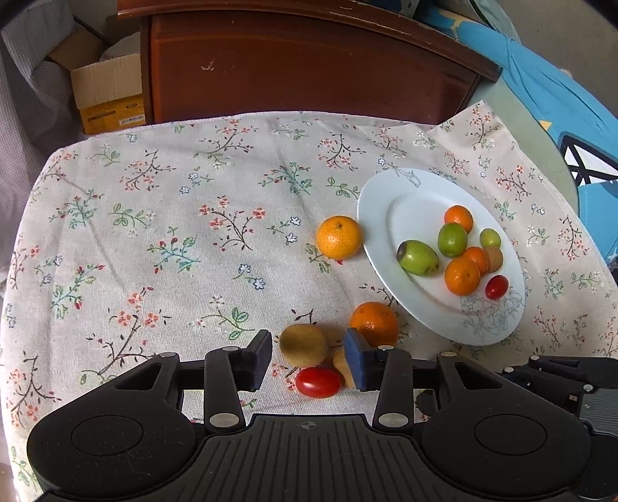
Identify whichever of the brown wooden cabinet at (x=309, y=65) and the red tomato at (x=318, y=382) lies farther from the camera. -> It would be the brown wooden cabinet.
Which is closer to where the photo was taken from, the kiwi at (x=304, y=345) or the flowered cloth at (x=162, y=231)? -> I'd say the kiwi.
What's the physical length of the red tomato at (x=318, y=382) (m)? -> I'd put the red tomato at (x=318, y=382) at 0.029 m.
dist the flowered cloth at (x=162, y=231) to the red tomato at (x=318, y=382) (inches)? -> It's about 6.2 in.
